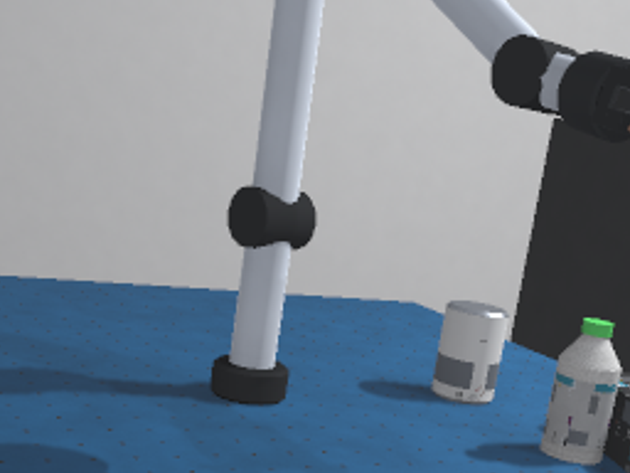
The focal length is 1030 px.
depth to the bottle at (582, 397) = 992 mm
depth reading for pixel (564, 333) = 1862 mm
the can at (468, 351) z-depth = 1161 mm
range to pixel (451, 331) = 1172 mm
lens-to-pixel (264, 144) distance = 1029 mm
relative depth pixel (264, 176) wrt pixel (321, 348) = -324 mm
